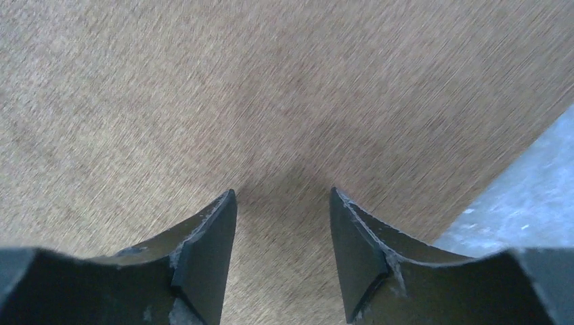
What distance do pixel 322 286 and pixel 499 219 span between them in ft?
0.328

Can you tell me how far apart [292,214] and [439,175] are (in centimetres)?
8.0

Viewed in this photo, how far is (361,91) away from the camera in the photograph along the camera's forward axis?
152 mm

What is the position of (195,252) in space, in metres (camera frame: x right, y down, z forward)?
(-0.026, 0.026, 0.085)

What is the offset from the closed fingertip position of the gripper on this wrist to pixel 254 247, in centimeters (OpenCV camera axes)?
(-1.6, 3.0, 1.4)

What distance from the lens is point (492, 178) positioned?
151mm

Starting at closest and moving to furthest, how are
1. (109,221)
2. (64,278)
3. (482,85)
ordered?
1. (64,278)
2. (482,85)
3. (109,221)

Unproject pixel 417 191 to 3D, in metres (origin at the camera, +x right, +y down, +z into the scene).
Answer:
(0.070, 0.015, 0.154)

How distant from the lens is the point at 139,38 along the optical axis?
0.159 metres

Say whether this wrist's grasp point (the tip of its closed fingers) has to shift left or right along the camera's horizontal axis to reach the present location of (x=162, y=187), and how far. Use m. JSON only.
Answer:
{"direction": "left", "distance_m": 0.068}

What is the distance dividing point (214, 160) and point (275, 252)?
0.061 meters

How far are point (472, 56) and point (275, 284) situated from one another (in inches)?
6.25

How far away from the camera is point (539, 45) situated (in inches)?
5.67

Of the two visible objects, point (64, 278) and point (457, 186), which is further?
point (457, 186)

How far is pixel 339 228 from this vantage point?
0.127 metres

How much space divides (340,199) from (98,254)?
0.475ft

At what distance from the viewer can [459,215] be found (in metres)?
0.153

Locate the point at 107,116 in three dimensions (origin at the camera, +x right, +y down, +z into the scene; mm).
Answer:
(-100, -27, 164)

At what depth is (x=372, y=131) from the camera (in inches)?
6.03

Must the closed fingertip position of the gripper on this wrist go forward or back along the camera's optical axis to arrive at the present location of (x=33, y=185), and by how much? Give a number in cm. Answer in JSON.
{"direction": "forward", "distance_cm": 2.1}

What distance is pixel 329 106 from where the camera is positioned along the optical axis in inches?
6.06

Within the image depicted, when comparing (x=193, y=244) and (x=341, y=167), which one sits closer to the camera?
(x=193, y=244)

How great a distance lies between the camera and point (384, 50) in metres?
0.150

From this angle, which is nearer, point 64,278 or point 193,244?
point 64,278

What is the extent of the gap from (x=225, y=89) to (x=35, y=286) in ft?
0.439

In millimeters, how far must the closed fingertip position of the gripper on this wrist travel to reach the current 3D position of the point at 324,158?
30

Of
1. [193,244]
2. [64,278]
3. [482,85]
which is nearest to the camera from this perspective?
[64,278]
